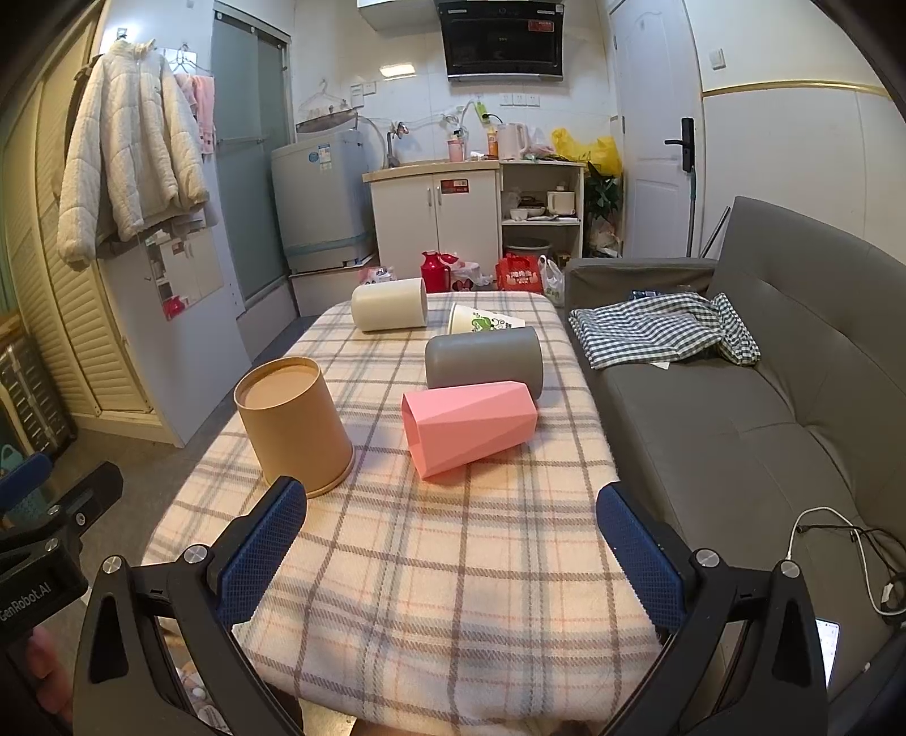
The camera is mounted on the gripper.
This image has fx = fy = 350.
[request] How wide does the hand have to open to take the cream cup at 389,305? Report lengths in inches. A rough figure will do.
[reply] 3 inches
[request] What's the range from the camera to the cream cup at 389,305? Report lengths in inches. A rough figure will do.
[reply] 18 inches
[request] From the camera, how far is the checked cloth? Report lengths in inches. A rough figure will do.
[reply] 30 inches
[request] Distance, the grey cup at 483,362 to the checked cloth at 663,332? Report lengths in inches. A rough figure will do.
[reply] 28 inches
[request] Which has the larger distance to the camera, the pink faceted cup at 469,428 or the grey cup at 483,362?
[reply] The grey cup
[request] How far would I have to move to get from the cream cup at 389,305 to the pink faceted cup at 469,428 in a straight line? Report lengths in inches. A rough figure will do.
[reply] 11 inches
